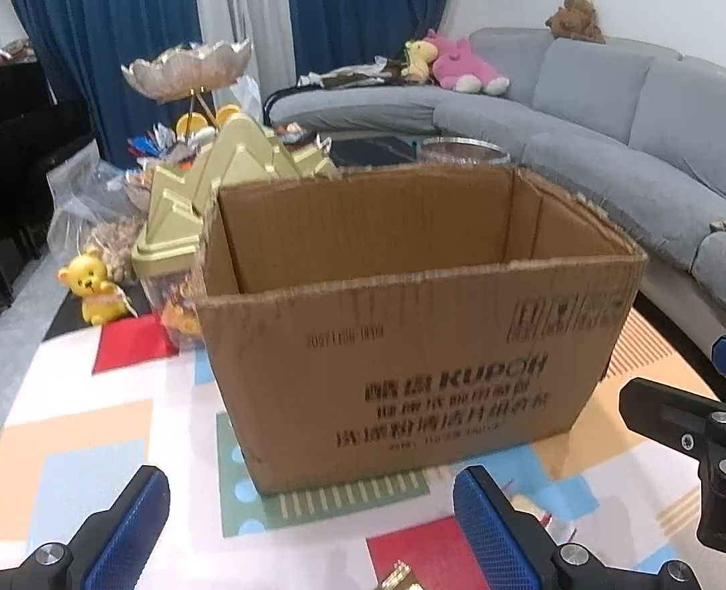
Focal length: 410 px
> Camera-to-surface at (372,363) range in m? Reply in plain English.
About 0.182 m.
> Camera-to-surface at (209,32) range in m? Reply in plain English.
About 2.002 m.
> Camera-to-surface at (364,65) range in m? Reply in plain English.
About 2.194 m.
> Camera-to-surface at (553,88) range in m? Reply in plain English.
About 1.732 m.
